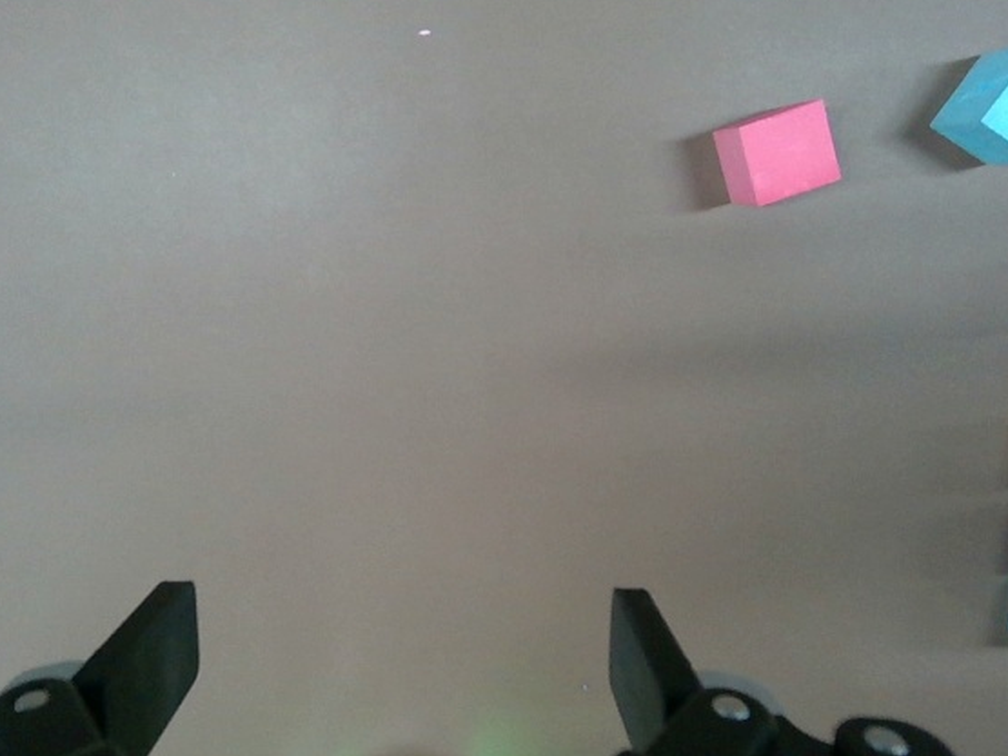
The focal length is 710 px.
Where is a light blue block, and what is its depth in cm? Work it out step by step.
Position in the image: (981, 119)
Edges: (978, 60), (978, 157)
Size in pixels = 157 - 60 = 97 px
Actual size ≈ 7.1 cm
Distance from the camera = focal length · actual size / size in pixels = 710 · 7.1 / 97 = 52.0 cm
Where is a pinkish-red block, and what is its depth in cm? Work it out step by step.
Position in the image: (776, 155)
Edges: (767, 113), (789, 198)
Size in pixels = √((789 - 767)² + (198 - 113)²) = 88 px
Actual size ≈ 6.2 cm
Distance from the camera = focal length · actual size / size in pixels = 710 · 6.2 / 88 = 50.0 cm
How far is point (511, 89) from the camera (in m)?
0.554
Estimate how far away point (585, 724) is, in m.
0.694
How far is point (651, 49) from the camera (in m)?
0.543
